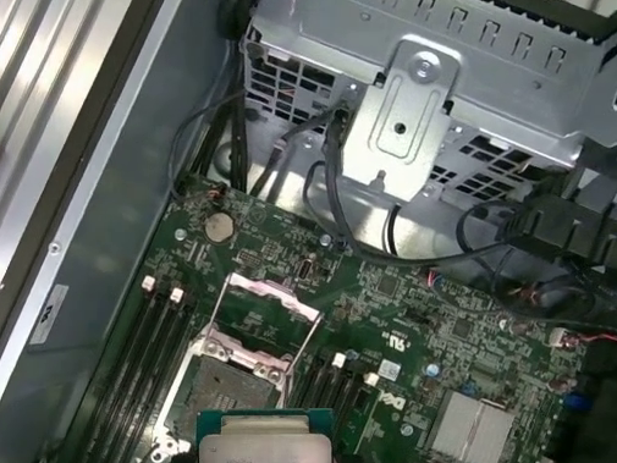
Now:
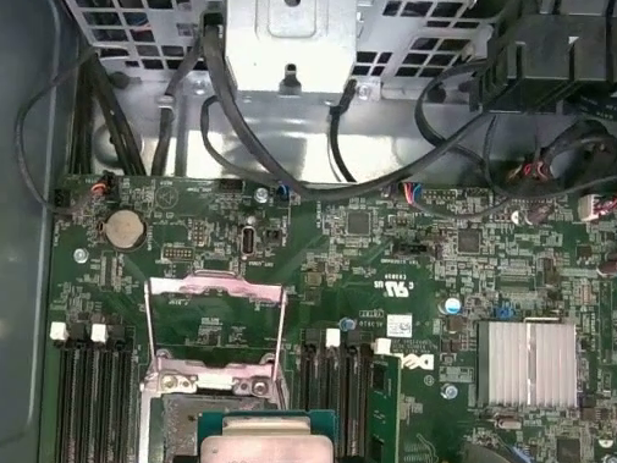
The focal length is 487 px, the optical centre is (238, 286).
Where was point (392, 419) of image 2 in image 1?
[359, 433]
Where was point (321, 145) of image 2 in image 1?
[381, 218]
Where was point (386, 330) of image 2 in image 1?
[378, 369]
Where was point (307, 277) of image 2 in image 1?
[335, 311]
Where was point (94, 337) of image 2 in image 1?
[172, 297]
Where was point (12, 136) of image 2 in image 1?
[172, 139]
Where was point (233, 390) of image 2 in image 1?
[254, 371]
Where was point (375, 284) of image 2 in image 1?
[383, 333]
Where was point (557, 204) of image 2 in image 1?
[536, 326]
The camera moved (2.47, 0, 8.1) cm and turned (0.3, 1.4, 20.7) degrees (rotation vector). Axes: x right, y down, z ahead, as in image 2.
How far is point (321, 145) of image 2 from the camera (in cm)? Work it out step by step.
Same point in image 1: (381, 218)
Lens distortion: small
Without the rotation = (381, 218) rotated by (-0.3, -1.4, -20.7) degrees = (336, 177)
Parallax in y = 177 − 145 = 32 px
Pixels from centre = 177 − 286 = -109 px
Depth = (focal length × move down − pixels from centre × move ahead) ÷ parallax = (487 × 0 − (-109) × 8.1) ÷ 32 = (0 − (-882.9)) ÷ 32 = 882.9 ÷ 32 = 27.6 cm
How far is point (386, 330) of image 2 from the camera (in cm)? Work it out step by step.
Same point in image 1: (378, 369)
Lens distortion: small
Without the rotation = (378, 369) rotated by (-0.3, -1.4, -20.7) degrees = (386, 319)
Parallax in y = 319 − 330 = -11 px
Pixels from centre = 319 − 286 = 33 px
Depth = (focal length × move down − pixels from centre × move ahead) ÷ parallax = (487 × 0 − 33 × 8.1) ÷ (-11) = (0 − 267.3) ÷ (-11) = -267.3 ÷ (-11) = 24.3 cm
